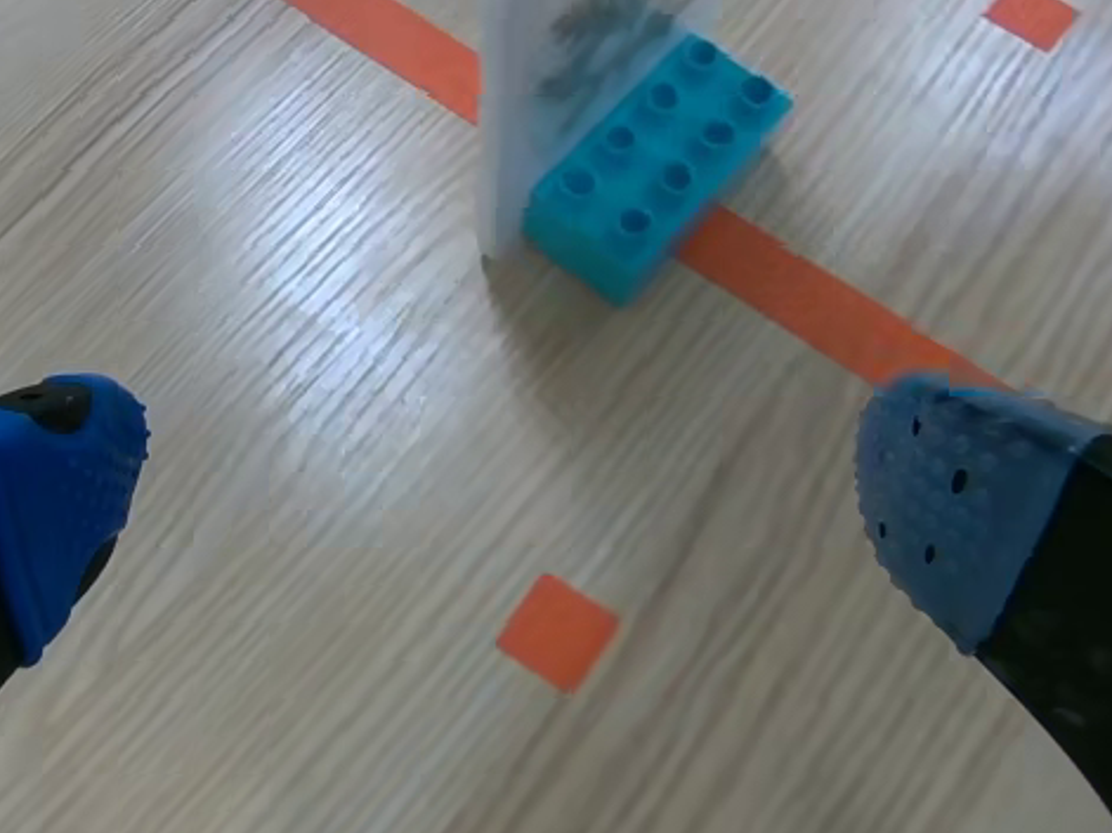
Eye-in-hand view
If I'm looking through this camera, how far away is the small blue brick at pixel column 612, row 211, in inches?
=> 8.4 in.
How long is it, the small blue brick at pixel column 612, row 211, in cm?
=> 6.5 cm.
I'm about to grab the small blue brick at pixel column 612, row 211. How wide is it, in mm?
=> 32 mm.
